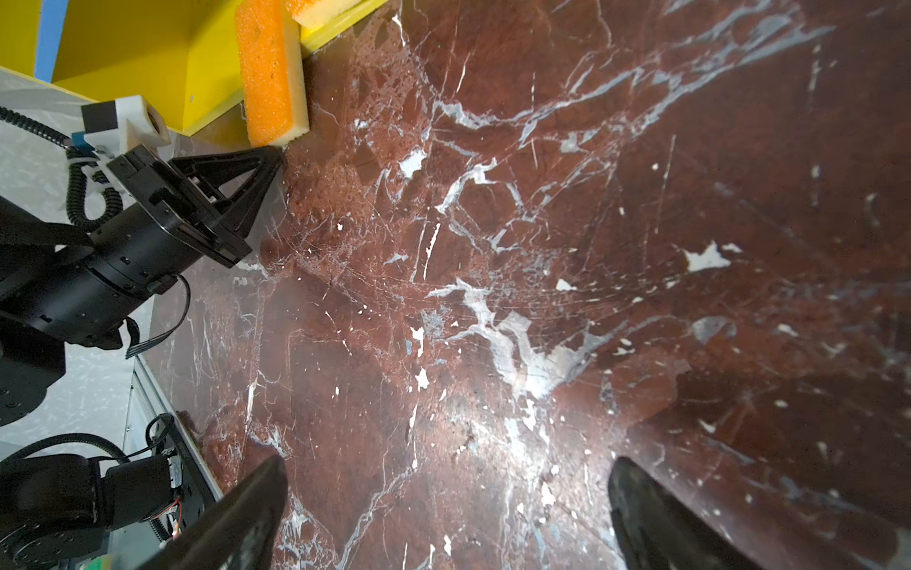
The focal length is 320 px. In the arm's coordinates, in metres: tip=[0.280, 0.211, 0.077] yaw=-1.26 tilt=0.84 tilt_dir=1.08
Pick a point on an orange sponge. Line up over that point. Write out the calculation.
Orange sponge: pixel (271, 74)
Where the gripper would land: (530, 416)
Gap right in the picture ≈ -0.203 m
Gap up in the picture ≈ 0.233 m
Picture right, in the arm's axes = (cos(yaw), sin(yaw)) = (cos(-1.26), sin(-1.26)) = (0.306, -0.952)
Picture up, in the arm's axes = (-sin(yaw), cos(yaw)) = (0.952, 0.306)
Move = gap right × picture right + gap up × picture up = -0.203 × (0.306, -0.952) + 0.233 × (0.952, 0.306) = (0.160, 0.265) m
Target = tip + move = (0.280, 0.211) + (0.160, 0.265) = (0.440, 0.476) m
Length of the move = √(0.160² + 0.265²) = 0.310 m
Lined up already (within 0.02 m)? 0.310 ≥ 0.02, so no
